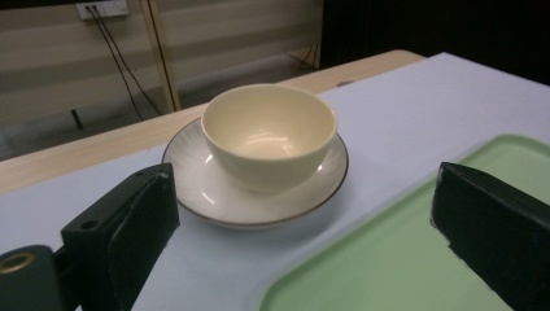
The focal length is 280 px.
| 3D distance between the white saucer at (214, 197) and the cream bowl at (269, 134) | 10.4 cm |
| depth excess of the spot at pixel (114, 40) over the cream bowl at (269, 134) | 83.8 cm |
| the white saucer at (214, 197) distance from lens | 26.5 cm |
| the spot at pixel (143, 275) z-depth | 7.0 cm |
